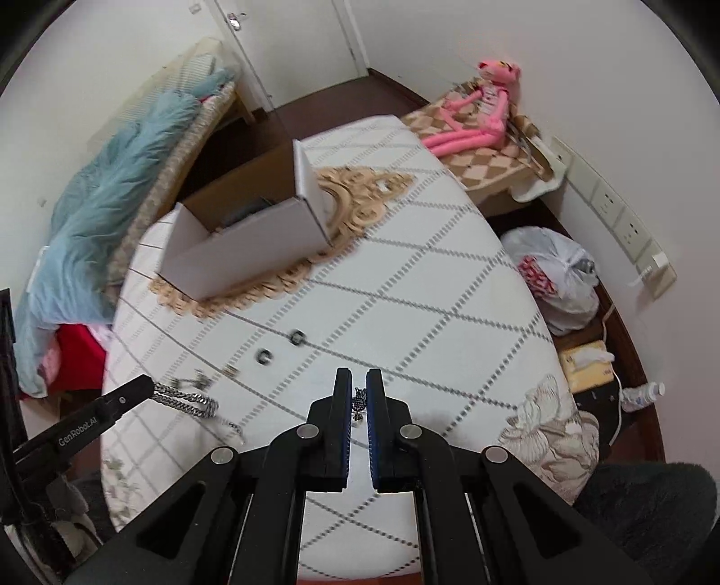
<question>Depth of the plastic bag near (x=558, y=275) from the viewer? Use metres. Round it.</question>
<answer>Maybe 0.45 m.</answer>
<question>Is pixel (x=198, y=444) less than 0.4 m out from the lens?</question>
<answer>yes</answer>
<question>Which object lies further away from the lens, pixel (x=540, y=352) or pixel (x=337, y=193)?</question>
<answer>Pixel (x=337, y=193) is farther.</answer>
